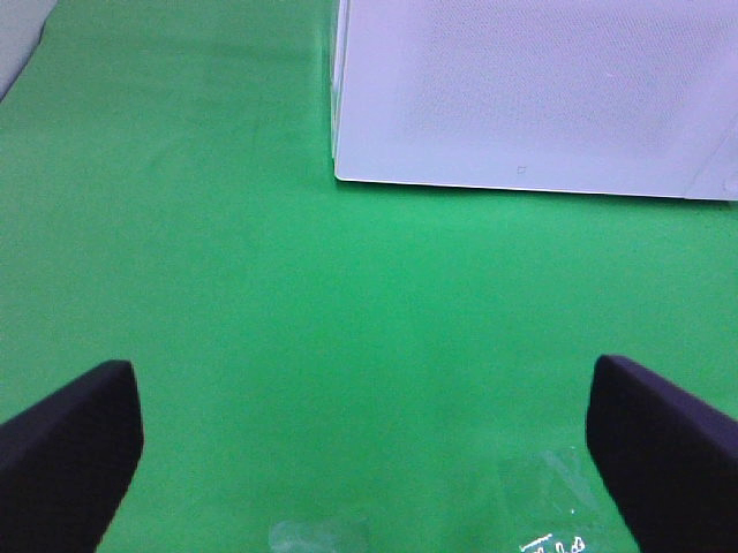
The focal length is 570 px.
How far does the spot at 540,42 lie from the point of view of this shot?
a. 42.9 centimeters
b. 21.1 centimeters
a
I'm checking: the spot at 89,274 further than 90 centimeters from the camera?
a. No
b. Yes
a
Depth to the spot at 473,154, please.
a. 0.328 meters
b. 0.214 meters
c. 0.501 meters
c
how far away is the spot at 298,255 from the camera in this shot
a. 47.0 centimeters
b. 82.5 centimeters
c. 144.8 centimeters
a
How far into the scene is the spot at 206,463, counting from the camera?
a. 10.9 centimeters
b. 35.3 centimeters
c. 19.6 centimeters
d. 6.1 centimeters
b
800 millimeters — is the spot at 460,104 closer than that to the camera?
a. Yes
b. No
a
